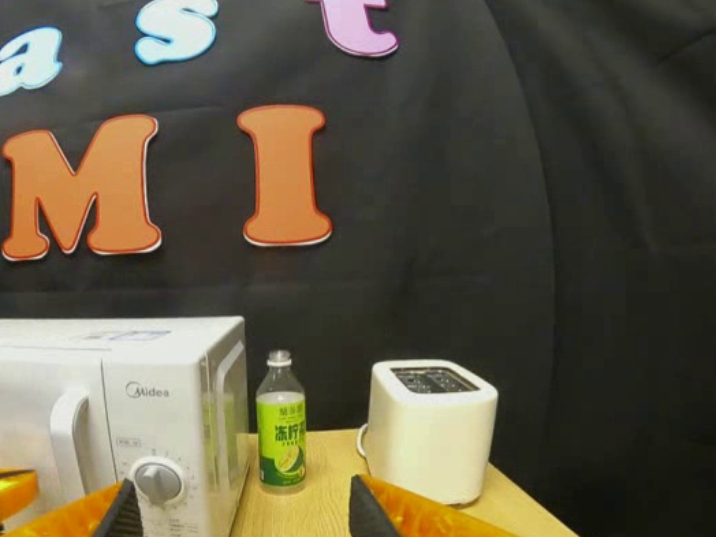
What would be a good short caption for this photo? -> Kitchen appliances and a bottle against a black backdrop
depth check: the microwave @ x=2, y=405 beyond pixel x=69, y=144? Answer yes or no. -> no
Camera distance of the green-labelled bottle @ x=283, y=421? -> 49.0 centimetres
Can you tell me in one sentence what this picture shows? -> A white Midea microwave, a bottle with a green label and a white toaster-like appliance stand on a wooden surface in front of a black cloth decorated with colourful letters.
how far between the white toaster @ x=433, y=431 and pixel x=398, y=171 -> 54.2 centimetres
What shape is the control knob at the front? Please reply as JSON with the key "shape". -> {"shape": "round"}
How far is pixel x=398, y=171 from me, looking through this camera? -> 79.9 centimetres
